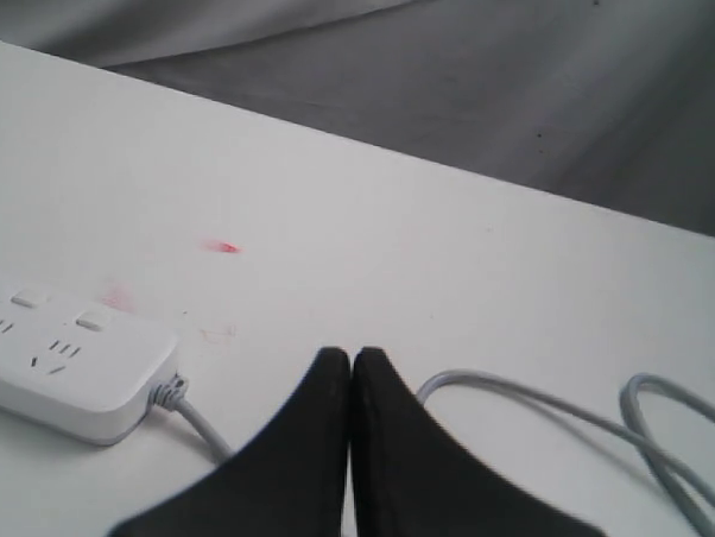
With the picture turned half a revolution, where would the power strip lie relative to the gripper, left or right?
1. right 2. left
1
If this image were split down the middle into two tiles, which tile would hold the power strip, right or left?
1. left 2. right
1
